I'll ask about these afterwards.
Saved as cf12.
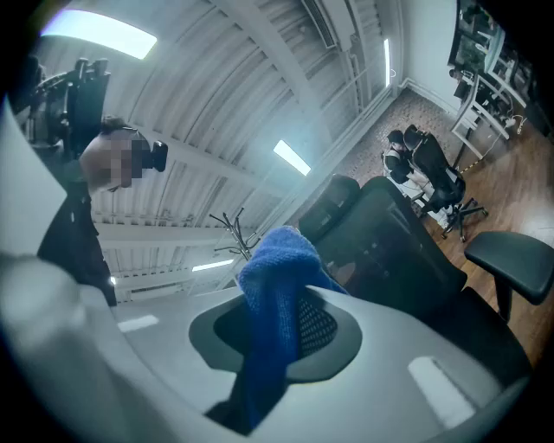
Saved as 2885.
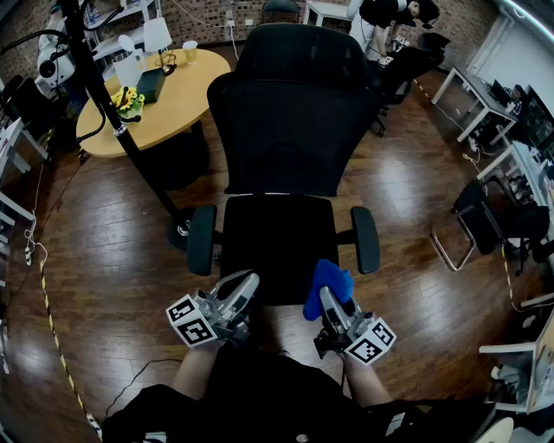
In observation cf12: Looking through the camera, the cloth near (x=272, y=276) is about 87 mm away.
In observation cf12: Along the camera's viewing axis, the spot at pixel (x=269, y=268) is 87 mm out.
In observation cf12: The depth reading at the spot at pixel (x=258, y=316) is 79 mm.
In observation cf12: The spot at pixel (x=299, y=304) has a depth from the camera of 87 mm.
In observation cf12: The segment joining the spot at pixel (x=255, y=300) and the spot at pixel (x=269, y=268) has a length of 25 mm.
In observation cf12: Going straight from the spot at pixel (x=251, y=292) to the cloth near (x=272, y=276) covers 18 mm.
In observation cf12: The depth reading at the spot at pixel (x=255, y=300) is 82 mm.
